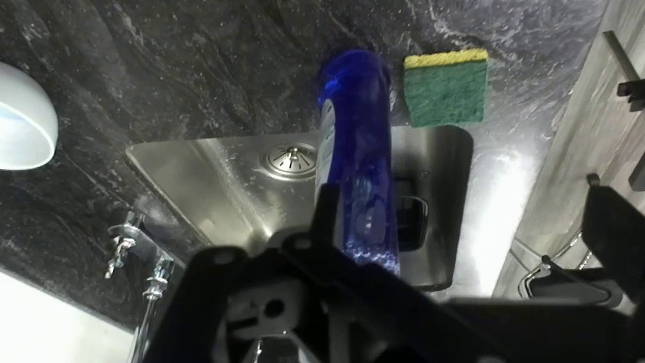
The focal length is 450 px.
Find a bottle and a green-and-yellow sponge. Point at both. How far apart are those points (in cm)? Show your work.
Bottle: at (355, 143), depth ≈ 31.6 cm
Green-and-yellow sponge: at (445, 76), depth ≈ 37.8 cm
Offset across the image ≈ 9.2 cm
Depth offset = 37.8 − 31.6 = 6.2 cm
Total distance = √(offset across the image² + depth offset²) = √(9.2² + 6.2²) = 11.1 cm
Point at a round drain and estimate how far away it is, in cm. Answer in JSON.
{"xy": [290, 160], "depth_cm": 77.8}
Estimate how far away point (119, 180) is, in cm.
53.8
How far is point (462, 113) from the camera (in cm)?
41.8
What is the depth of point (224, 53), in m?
0.38
